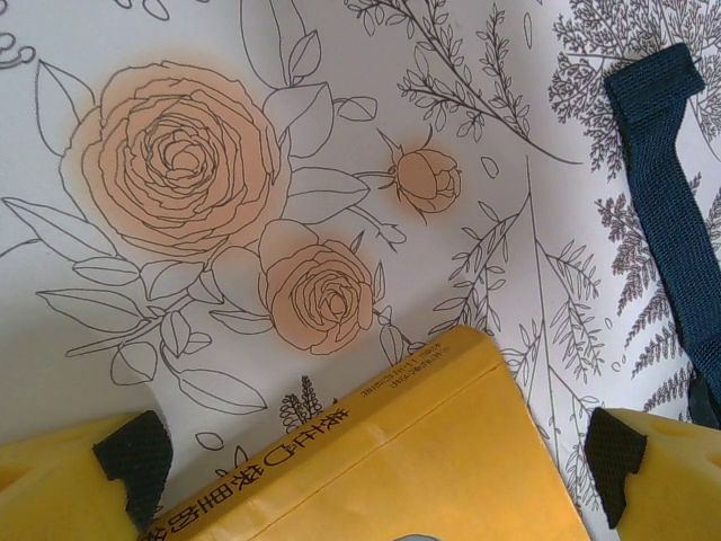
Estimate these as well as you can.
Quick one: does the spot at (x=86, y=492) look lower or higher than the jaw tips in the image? lower
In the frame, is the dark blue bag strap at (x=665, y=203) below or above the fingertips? above
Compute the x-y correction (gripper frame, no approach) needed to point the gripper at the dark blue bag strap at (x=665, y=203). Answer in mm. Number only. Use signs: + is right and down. 99, -29
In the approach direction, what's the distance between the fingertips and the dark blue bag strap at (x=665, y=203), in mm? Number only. 72
